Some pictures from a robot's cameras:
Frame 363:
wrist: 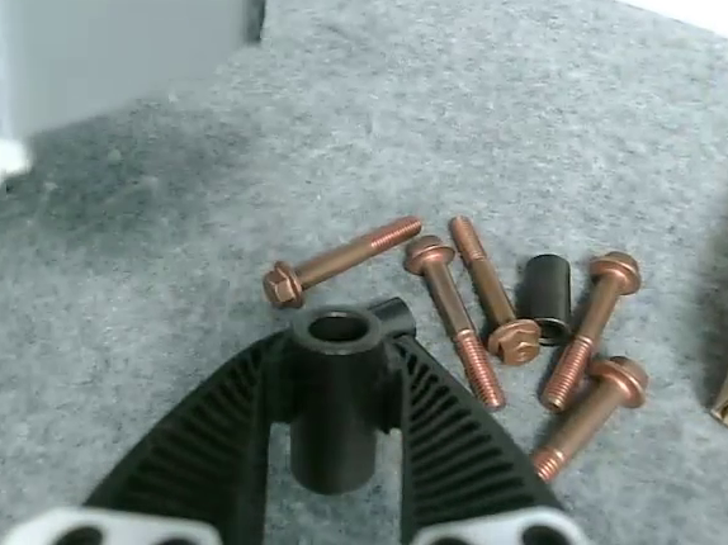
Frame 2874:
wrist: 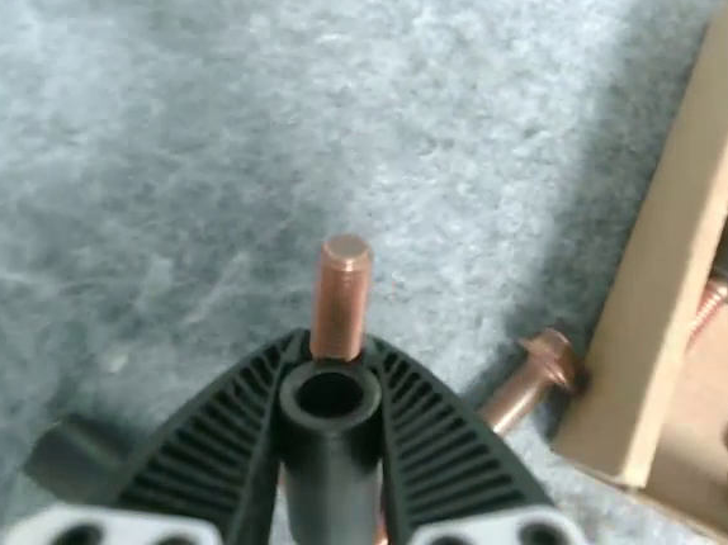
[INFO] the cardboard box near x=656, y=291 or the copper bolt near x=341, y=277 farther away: cardboard box
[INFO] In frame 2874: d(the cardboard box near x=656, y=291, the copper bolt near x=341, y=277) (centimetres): 8.6
